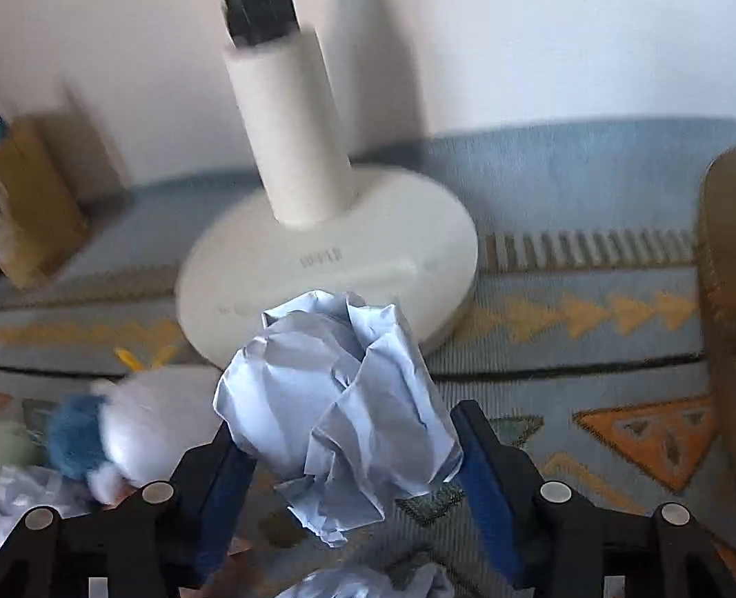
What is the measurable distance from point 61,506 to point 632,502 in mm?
215

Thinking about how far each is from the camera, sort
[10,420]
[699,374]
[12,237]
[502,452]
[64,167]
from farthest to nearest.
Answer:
[64,167], [12,237], [10,420], [699,374], [502,452]

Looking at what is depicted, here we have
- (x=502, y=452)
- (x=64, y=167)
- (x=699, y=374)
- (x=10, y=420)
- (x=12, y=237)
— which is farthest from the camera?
(x=64, y=167)

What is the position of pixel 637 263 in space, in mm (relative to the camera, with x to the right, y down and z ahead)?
(143, -18, 194)

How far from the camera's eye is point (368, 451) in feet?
0.28

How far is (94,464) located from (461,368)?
153mm

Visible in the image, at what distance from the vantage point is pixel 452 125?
10.34 inches

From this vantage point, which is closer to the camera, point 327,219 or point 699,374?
point 699,374

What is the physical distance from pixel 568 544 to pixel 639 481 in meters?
0.10

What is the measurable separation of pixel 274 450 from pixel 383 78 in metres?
0.23

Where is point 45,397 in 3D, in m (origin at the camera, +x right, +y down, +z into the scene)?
(-0.191, 0.059, 0.195)

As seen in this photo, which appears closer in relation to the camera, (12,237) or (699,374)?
(699,374)

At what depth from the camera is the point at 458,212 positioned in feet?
0.71

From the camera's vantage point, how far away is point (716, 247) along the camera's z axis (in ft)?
0.35

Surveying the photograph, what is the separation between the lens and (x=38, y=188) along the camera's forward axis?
0.803ft

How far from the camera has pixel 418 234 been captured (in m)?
0.21

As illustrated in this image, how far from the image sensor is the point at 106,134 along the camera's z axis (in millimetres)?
274

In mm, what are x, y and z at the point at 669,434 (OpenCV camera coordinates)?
(122, 54, 134)

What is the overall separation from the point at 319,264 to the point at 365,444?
13.1 centimetres

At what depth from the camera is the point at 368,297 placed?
18.8 cm

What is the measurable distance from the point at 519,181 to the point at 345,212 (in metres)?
0.11

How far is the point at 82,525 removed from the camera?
6.1cm

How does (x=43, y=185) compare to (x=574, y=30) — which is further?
(x=43, y=185)
